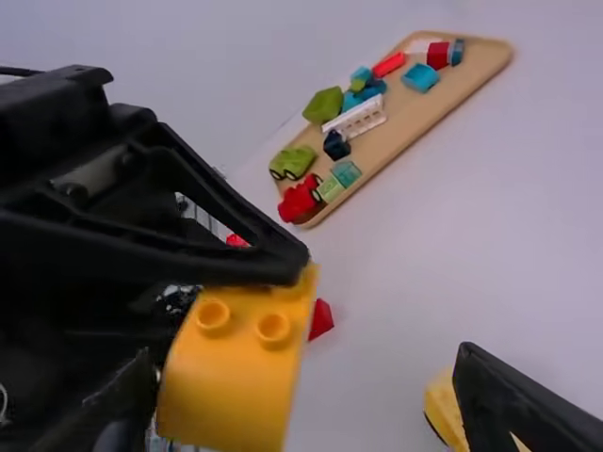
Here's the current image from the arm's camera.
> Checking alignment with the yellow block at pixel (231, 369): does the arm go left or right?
I'd say left.
